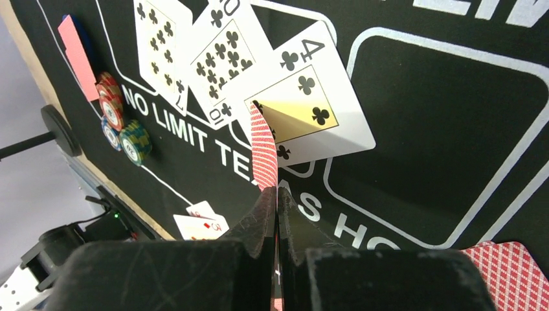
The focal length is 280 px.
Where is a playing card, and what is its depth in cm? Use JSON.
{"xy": [296, 85], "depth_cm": 14.6}
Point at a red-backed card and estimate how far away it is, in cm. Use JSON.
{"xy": [513, 276], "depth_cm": 11.6}
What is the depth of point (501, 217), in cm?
11.2
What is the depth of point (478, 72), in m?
0.094
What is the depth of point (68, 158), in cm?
67.7
